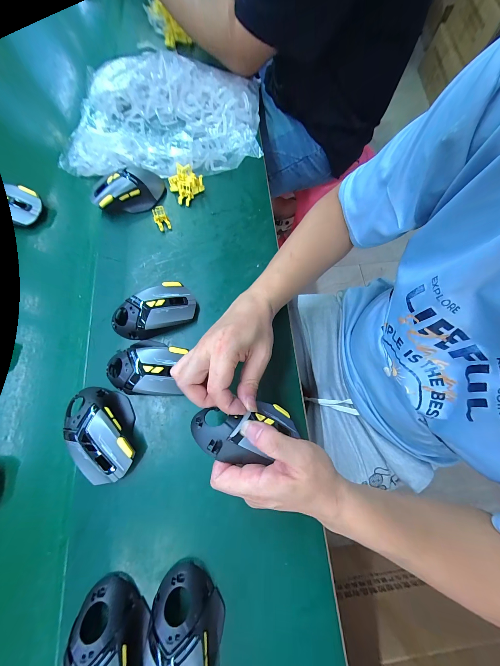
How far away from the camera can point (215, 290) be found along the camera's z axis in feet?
1.226

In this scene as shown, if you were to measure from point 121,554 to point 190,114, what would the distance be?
739 mm

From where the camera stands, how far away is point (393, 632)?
53.3cm

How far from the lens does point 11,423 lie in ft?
1.038

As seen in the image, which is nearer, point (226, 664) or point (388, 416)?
point (226, 664)

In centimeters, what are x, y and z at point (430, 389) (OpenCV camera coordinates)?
(21.9, 6.9, 28.6)

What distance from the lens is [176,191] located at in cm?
43.1

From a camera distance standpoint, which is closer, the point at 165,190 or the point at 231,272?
the point at 231,272

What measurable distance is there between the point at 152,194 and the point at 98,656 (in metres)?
0.580

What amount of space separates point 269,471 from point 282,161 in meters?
0.718

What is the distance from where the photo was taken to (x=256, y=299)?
286 mm

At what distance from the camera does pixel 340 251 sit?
33.9 centimetres

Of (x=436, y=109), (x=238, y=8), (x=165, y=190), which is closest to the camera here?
(x=436, y=109)

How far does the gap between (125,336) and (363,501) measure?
0.352 meters

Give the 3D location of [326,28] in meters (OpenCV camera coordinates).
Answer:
(0.148, -0.591, 0.456)

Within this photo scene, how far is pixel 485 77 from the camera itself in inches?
6.74

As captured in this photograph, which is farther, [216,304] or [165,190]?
[165,190]

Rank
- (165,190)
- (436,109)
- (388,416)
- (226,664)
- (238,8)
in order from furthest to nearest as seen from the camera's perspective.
(238,8) → (165,190) → (388,416) → (226,664) → (436,109)

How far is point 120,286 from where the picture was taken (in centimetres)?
37.0

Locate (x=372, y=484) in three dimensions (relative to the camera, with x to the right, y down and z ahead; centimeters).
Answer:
(20.5, 25.3, 39.3)

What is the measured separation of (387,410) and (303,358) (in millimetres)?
165

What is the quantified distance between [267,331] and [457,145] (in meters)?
0.226

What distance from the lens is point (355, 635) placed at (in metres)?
0.535
